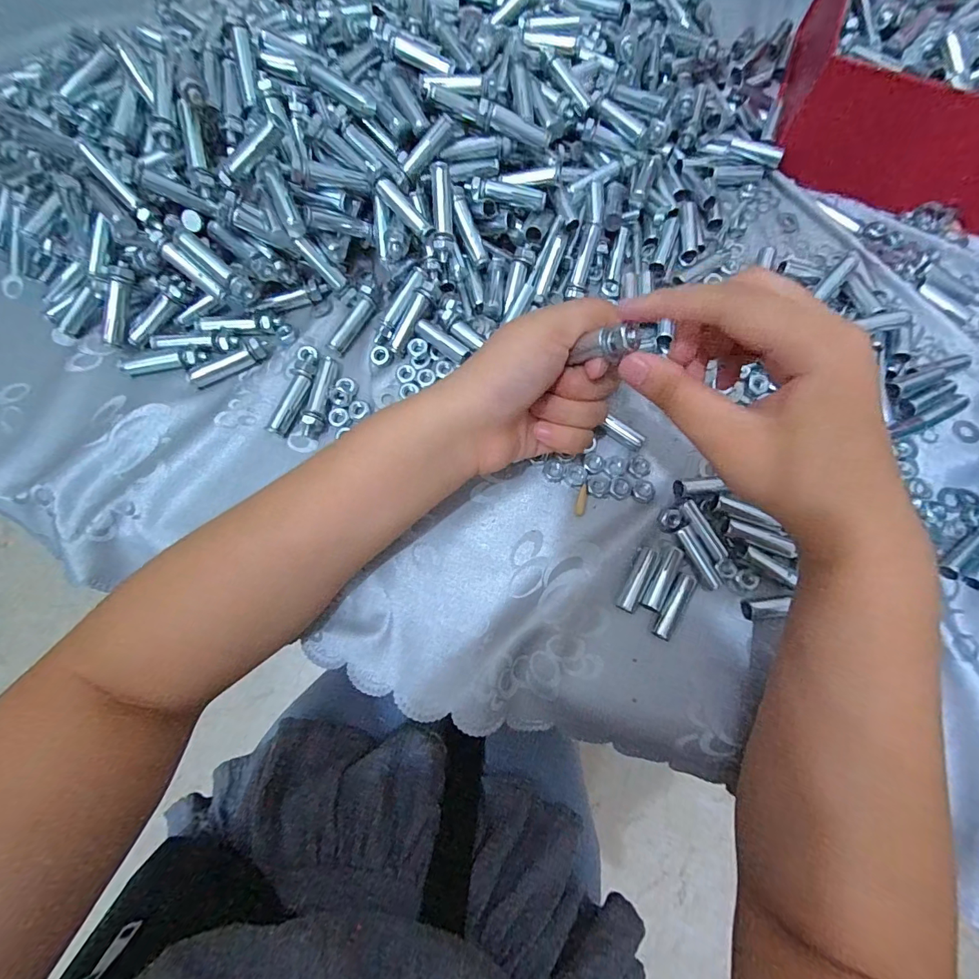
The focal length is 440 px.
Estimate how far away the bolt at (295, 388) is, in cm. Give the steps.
Edges: (313, 346), (278, 436)
True size ≈ 6.2 cm
Apparent size = √((313 - 278)² + (436 - 346)²) = 97 px
Distance from the camera = focal length · true size / apparent size = 440 · 6.2 / 97 = 28.1 cm
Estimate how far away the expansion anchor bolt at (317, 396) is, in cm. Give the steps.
Edges: (330, 355), (308, 437)
True size ≈ 5.4 cm
Apparent size = √((330 - 308)² + (437 - 355)²) = 85 px
Distance from the camera = focal length · true size / apparent size = 440 · 5.4 / 85 = 28.0 cm
